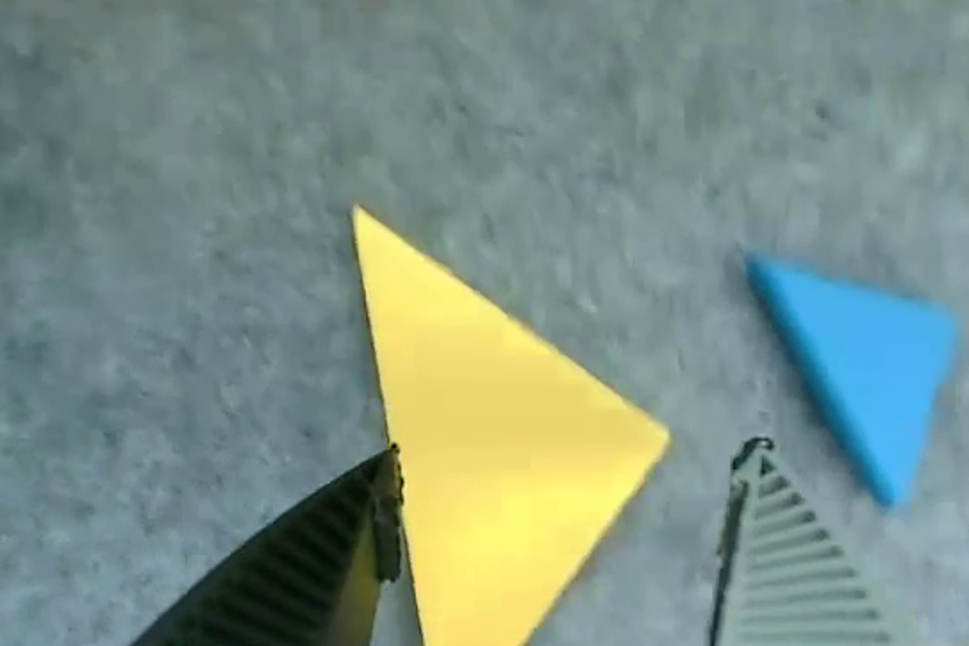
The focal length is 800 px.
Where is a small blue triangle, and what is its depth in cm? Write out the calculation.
Pixel: (875, 350)
Endpoints: (812, 388), (949, 312)
Apparent size = √((949 − 812)² + (388 − 312)²) = 157 px
Actual size ≈ 2.6 cm
Depth = focal length × actual size / apparent size = 800 × 2.6 / 157 = 13.2 cm
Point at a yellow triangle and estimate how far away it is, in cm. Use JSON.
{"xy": [525, 454], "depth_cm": 15.1}
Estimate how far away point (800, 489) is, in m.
0.108
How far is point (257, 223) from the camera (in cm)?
15.4
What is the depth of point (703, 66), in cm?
14.7
